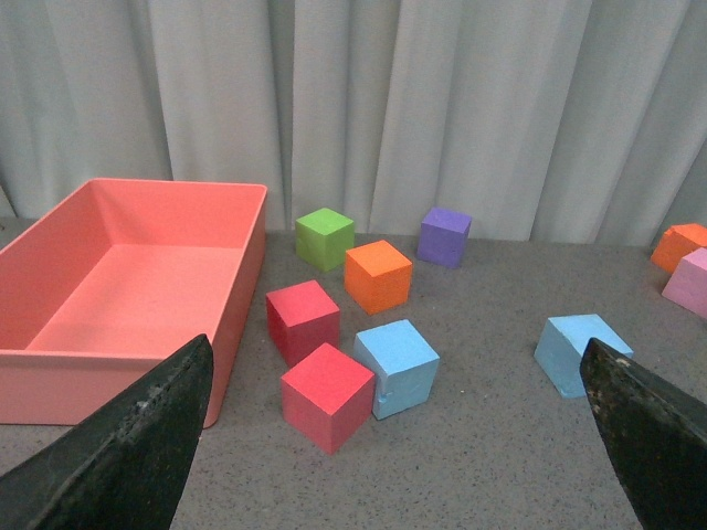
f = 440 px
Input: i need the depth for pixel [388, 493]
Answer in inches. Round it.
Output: roughly 14in
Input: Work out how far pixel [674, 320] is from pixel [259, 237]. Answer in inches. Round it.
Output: roughly 22in
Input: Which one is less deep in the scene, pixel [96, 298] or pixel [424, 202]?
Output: pixel [96, 298]
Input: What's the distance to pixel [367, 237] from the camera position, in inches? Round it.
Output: roughly 28in
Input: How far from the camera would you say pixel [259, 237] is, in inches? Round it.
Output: roughly 22in
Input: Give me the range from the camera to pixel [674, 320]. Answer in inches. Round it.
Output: roughly 23in
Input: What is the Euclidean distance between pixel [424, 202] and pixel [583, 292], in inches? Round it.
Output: roughly 10in
